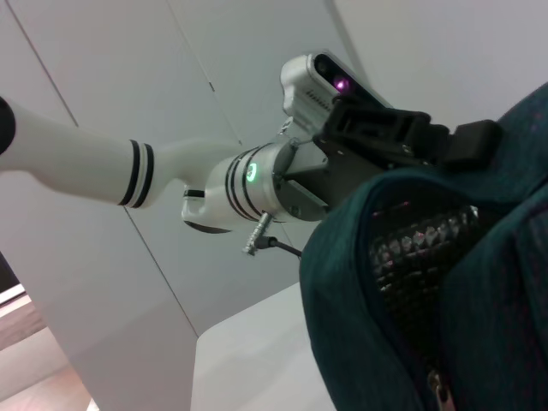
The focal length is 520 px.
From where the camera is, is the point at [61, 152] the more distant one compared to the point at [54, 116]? No.
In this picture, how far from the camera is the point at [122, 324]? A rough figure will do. 1.4 m.
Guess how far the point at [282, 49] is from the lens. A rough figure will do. Looks like 1.3 m.
